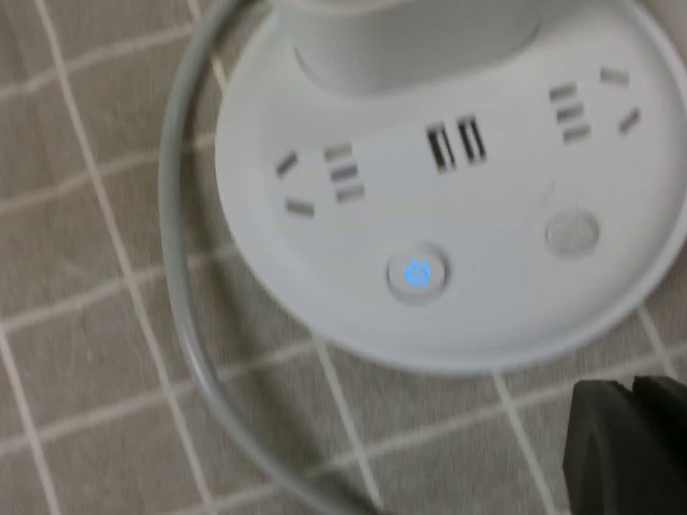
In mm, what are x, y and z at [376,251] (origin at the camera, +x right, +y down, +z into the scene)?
(9, -2, 173)

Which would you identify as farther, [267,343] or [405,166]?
[267,343]

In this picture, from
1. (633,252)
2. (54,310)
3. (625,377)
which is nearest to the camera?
(633,252)

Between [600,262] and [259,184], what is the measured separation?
0.09m

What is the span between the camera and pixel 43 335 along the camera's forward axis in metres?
0.21

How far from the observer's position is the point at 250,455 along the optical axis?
0.19 metres

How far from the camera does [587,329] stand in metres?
0.17

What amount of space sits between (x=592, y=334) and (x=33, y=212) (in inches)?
6.93

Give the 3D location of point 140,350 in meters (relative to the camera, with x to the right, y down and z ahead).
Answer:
(-0.063, 0.029, 0.207)

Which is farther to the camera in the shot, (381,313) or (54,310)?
(54,310)

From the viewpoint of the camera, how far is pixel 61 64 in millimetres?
220

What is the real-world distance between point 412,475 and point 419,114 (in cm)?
10.8

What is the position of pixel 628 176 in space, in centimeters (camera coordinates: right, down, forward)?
(7.6, -2.2, 16.9)

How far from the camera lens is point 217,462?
0.661 ft

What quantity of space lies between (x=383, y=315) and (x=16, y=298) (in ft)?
0.40

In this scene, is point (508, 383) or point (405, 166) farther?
point (508, 383)

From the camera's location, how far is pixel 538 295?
16.8cm

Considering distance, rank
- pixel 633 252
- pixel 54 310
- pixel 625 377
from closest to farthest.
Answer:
1. pixel 633 252
2. pixel 625 377
3. pixel 54 310

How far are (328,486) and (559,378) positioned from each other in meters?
0.08

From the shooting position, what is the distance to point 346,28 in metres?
0.13

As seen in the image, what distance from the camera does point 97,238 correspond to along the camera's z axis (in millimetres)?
212

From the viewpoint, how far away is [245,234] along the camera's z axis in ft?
0.59

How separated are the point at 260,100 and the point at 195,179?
0.142 ft
